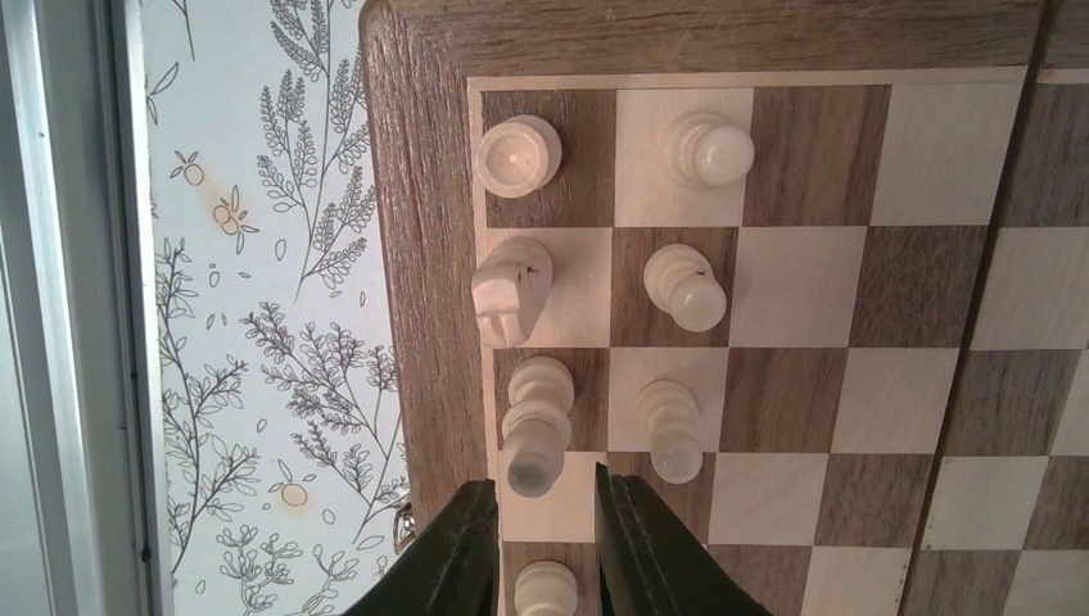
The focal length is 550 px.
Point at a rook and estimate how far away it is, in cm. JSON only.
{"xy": [516, 154], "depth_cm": 10.0}
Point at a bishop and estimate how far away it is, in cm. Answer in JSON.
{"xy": [533, 436], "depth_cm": 11.4}
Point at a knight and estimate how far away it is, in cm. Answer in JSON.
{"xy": [510, 290], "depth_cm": 10.0}
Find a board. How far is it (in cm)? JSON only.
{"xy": [424, 231], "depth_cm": 13.4}
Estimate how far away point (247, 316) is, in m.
0.169
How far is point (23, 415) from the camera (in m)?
0.178
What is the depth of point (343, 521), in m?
0.191
